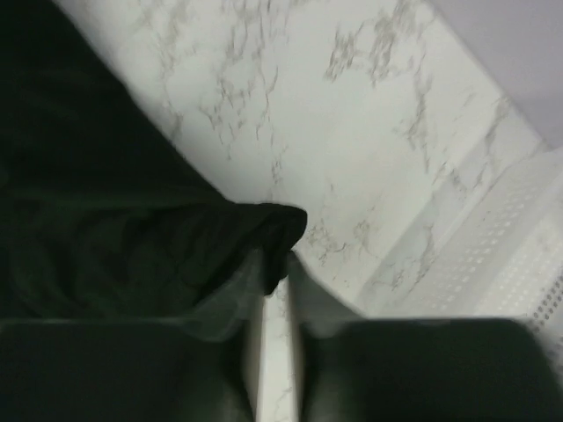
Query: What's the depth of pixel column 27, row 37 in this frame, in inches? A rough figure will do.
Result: roughly 10 inches
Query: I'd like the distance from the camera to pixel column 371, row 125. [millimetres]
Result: roughly 341 millimetres
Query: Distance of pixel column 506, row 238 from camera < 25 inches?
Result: yep
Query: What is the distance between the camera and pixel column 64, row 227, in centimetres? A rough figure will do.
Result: roughly 25 centimetres
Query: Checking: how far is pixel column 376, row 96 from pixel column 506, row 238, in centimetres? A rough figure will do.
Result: roughly 18 centimetres
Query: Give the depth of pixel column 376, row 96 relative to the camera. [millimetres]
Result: roughly 341 millimetres
